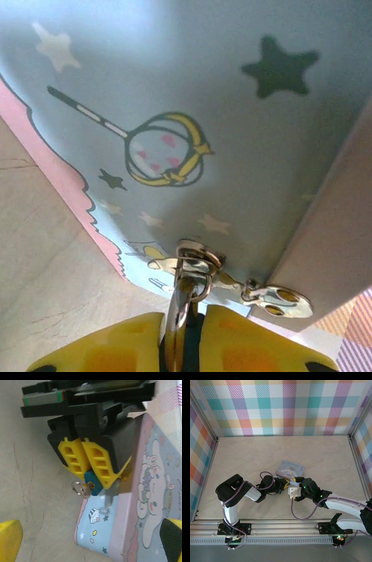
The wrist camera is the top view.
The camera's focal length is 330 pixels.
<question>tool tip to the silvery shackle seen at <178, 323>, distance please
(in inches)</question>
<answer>0.8 inches</answer>
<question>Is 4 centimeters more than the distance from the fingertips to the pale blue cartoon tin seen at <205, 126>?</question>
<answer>No</answer>
